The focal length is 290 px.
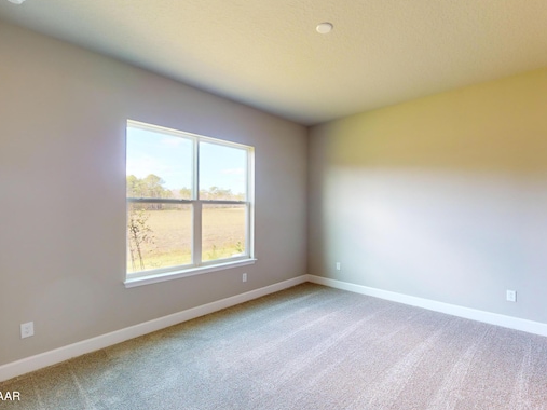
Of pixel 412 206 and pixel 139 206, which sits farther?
pixel 412 206

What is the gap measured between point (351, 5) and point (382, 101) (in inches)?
84.3

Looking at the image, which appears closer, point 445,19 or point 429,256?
point 445,19

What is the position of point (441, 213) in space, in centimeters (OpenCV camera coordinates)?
(216, 10, 365)

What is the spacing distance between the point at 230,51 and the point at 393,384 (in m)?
3.13

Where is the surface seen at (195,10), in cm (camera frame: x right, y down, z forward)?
(-57, -145, 219)

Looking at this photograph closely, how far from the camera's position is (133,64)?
9.93 ft

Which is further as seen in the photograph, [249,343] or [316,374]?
[249,343]

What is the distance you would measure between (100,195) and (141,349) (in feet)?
4.88

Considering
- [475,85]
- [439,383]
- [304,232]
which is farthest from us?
[304,232]

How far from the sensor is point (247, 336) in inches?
119

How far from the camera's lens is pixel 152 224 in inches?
129

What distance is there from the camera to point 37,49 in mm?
2525

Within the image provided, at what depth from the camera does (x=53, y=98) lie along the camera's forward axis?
259cm

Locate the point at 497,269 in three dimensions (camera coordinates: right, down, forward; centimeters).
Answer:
(256, 73, 322)

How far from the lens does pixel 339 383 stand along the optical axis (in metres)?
2.20

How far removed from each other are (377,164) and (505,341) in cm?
257

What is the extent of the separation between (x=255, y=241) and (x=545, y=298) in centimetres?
342

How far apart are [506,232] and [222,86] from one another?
3.68 m

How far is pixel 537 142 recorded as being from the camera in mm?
2990

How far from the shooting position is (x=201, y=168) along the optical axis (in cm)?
373

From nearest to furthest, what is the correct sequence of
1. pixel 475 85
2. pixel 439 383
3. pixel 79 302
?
pixel 439 383, pixel 79 302, pixel 475 85

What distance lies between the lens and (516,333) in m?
2.98
